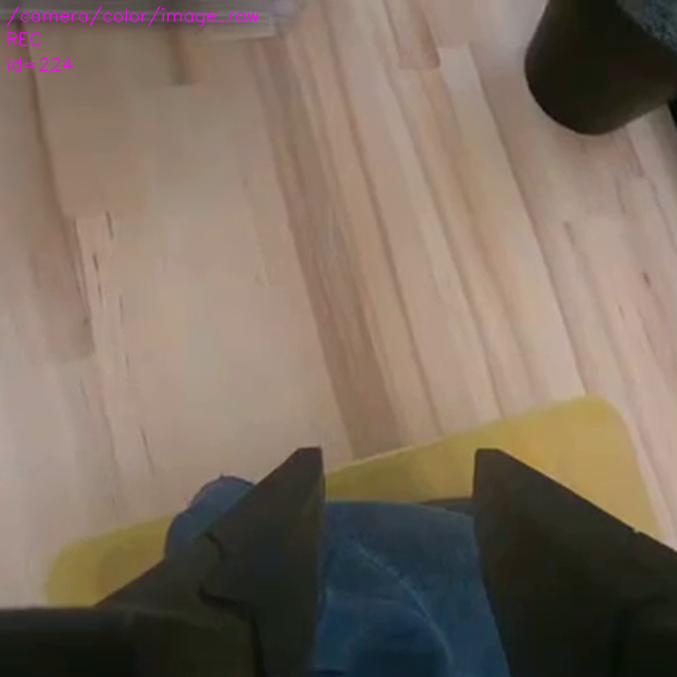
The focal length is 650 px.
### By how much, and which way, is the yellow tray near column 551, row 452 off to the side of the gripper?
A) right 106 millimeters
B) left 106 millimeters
A

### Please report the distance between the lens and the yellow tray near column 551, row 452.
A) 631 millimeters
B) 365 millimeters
B

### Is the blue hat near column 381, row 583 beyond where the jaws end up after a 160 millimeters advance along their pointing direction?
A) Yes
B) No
B

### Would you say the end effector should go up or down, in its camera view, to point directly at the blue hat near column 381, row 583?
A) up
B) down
B

